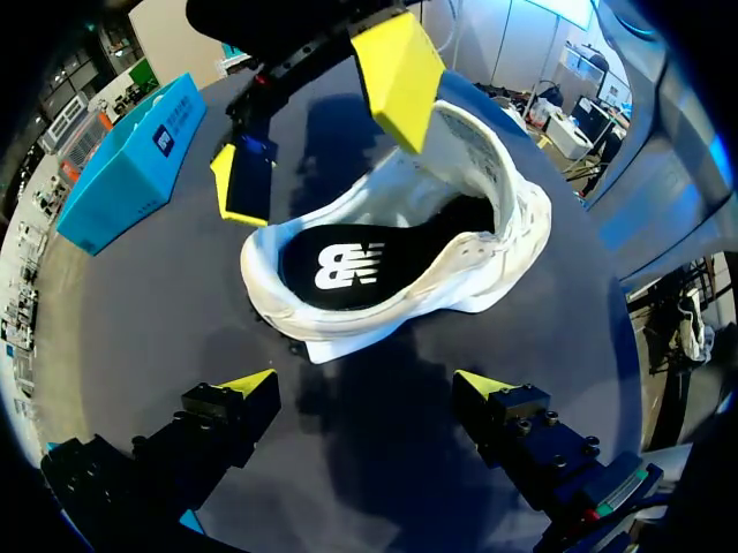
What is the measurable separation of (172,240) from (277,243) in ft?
0.872

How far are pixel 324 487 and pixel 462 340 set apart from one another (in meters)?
0.188

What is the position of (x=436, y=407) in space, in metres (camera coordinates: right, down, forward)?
(0.060, 0.108, 0.185)

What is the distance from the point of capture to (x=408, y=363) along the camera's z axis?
7.87 inches

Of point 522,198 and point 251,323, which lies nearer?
point 522,198

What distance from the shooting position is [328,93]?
0.368 meters

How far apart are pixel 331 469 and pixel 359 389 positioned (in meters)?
0.082

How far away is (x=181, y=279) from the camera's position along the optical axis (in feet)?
0.784

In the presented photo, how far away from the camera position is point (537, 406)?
0.202 feet

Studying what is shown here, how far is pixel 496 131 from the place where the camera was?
12.28 inches

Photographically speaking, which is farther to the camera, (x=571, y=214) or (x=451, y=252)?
(x=571, y=214)

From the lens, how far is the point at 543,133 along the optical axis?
147.7 centimetres

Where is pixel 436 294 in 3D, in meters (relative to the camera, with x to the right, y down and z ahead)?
(0.040, 0.007, 0.137)

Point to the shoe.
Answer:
(461, 230)

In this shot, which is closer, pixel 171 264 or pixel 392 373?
pixel 392 373

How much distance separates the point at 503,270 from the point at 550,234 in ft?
0.497

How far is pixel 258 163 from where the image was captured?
9.3 centimetres

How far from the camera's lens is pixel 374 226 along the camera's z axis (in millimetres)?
175
